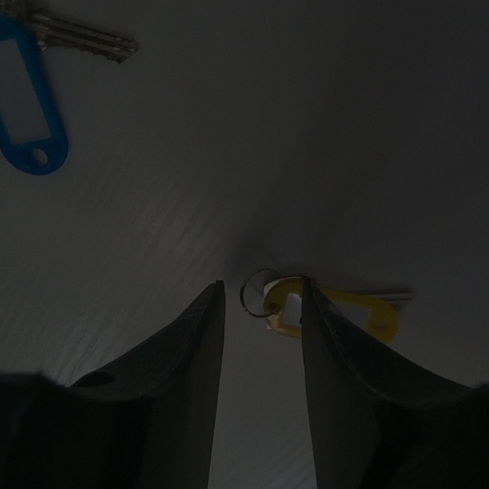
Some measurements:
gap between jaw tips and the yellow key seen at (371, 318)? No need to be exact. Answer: approx. 43mm
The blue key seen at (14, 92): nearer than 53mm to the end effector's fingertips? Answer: nope
